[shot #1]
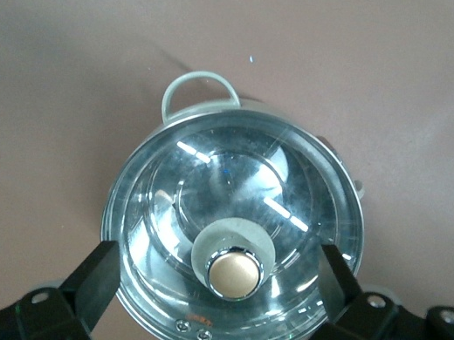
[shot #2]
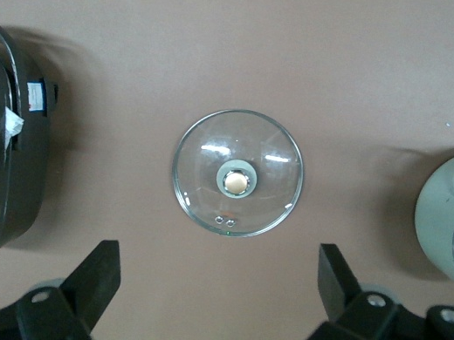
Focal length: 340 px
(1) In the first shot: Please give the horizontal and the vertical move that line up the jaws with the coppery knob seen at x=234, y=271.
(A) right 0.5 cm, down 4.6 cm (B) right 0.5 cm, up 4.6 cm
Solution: A
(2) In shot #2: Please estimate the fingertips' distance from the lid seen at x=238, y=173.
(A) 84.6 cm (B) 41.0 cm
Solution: B
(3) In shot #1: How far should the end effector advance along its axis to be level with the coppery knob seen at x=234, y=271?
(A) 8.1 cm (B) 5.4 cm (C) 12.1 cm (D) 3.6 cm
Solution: A
